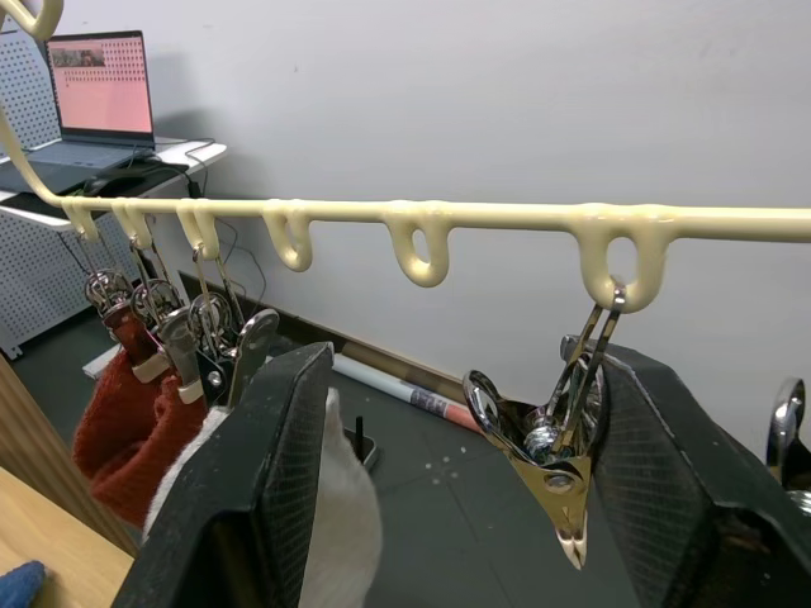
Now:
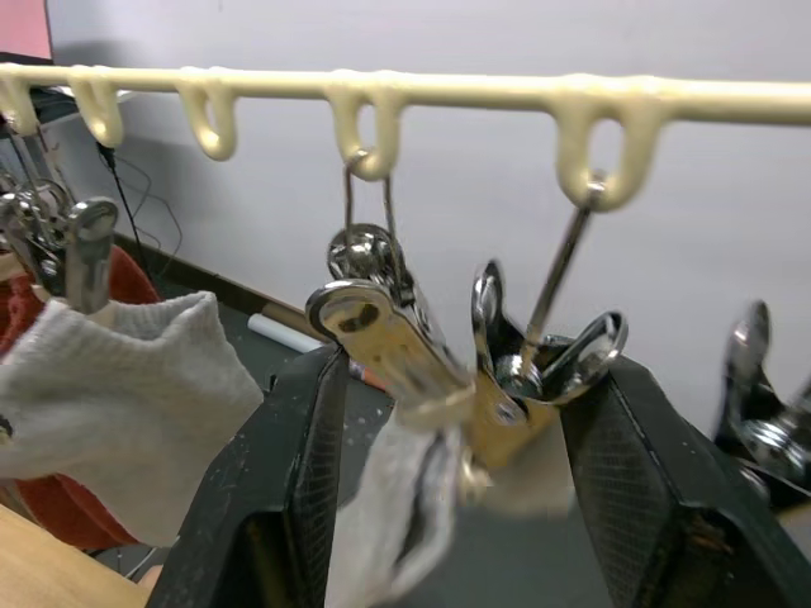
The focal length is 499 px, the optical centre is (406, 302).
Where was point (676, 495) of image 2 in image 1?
on the gripper
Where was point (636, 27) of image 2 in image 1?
[719, 46]
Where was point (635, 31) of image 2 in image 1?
[718, 50]
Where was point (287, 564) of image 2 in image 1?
on the gripper
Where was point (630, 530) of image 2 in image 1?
on the gripper
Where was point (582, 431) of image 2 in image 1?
on the gripper
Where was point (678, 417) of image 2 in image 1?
on the gripper
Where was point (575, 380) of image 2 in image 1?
on the gripper
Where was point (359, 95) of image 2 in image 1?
moved
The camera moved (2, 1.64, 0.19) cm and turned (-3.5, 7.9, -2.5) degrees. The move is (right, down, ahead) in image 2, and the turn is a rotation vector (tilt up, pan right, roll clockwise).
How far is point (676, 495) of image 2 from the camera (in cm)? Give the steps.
In image 1: it moves with the camera, so can't triangulate
Estimated depth ~ 6.0 cm
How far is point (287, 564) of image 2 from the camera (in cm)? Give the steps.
In image 1: it moves with the camera, so can't triangulate
Estimated depth ~ 6.3 cm
